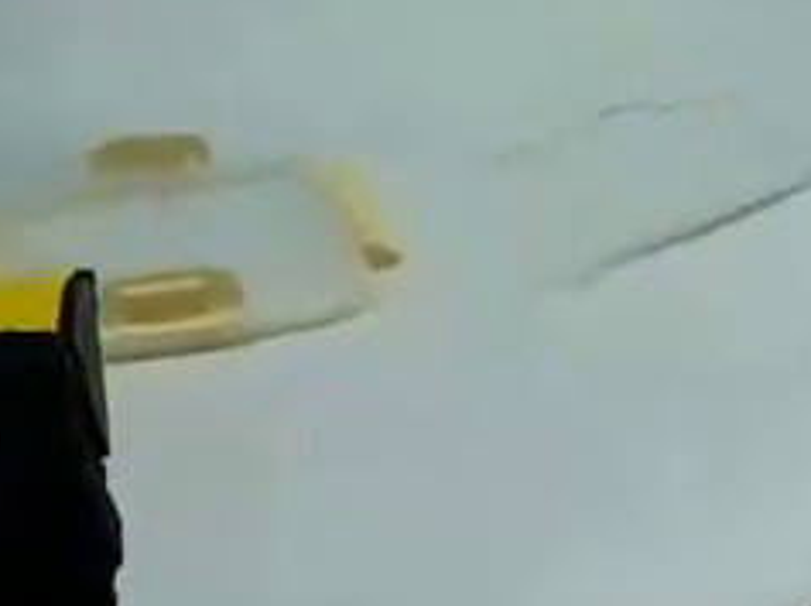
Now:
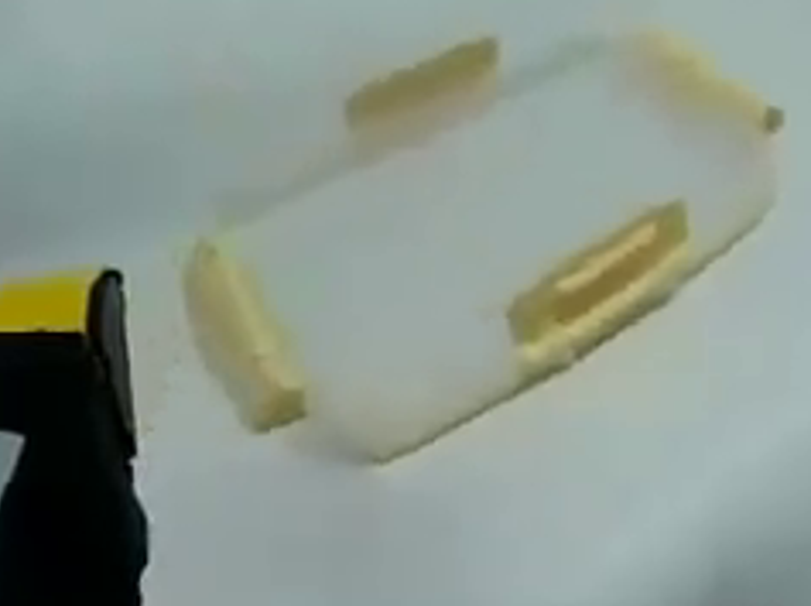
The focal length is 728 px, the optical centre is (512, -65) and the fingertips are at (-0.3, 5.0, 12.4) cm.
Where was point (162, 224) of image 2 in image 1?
out of view
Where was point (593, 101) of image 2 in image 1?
[263, 205]
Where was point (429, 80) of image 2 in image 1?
[144, 154]
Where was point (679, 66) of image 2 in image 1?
[329, 193]
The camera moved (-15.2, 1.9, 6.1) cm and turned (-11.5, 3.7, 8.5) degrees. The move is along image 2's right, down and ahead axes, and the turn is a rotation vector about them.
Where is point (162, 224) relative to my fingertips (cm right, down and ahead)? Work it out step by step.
In image 1: out of view, so can't triangulate
Estimated depth ≈ 22.4 cm
Right of the camera ≈ -12.5 cm
Down from the camera ≈ 10.3 cm
Offset = (right, down, depth) − fingertips = (-12.5, 10.3, 22.4) − (-0.3, 5.0, 12.4) = (-12.2, 5.3, 10.0) cm
Would closing now pinch that exact spot? no
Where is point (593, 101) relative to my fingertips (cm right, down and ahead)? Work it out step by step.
In image 1: (263, 205)
Lens distortion: significant, but it mostly cancels in the depth
Without the rotation = (263, 205) rotated by (11.5, -3.7, -8.5) degrees = (256, 88)
Shift in x = 256 − 593 = -337 px
Pixels from centre = 256 − 512 = -256 px
Depth = (focal length × move right − pixels from centre × move ahead) / shift = (728 × (-15.2) − (-256) × 6.1) / (-337) = (-11065.6 − (-1561.6)) / (-337) = -9504 / (-337) = 28.2 cm
Right of the camera ≈ 3.2 cm
Down from the camera ≈ 6.6 cm
Offset = (right, down, depth) − fingertips = (3.2, 6.6, 28.2) − (-0.3, 5.0, 12.4) = (3.5, 1.6, 15.8) cm
Would closing now pinch that exact spot? no
